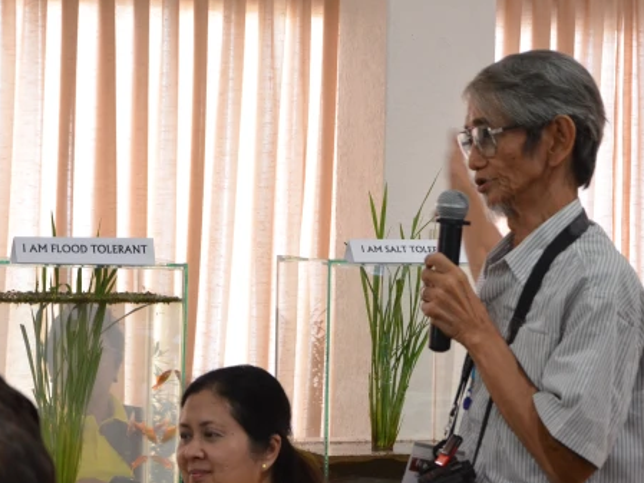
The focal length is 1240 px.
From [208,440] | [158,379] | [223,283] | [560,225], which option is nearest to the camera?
[560,225]

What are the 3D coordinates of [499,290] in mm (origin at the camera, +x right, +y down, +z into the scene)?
(254, 70, 1764)

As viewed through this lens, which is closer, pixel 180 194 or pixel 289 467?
pixel 289 467

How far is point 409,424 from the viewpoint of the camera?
3270 mm

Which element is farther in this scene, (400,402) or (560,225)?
(400,402)

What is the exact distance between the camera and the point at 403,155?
4.56 meters

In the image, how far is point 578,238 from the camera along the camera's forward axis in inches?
66.8

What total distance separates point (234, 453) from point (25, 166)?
2.78 m

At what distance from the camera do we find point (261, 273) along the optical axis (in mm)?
5020

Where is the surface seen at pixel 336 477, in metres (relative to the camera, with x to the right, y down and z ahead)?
(0.04, 0.59, 3.07)

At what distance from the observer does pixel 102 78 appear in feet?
16.0

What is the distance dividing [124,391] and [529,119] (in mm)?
1441

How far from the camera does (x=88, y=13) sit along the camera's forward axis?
16.2ft

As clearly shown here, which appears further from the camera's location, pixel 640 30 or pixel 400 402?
pixel 640 30

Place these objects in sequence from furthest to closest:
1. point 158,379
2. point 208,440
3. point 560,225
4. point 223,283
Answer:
point 223,283 → point 158,379 → point 208,440 → point 560,225

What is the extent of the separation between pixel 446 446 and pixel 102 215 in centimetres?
335

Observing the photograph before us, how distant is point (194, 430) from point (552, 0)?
3.51 m

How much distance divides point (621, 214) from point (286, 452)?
332 cm

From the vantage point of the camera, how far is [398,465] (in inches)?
124

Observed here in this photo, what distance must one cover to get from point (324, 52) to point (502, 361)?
11.9 ft

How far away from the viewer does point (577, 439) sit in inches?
61.6

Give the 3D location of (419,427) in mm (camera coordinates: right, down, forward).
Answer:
(259, 495, 3270)

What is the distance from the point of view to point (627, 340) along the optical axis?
1.65 m
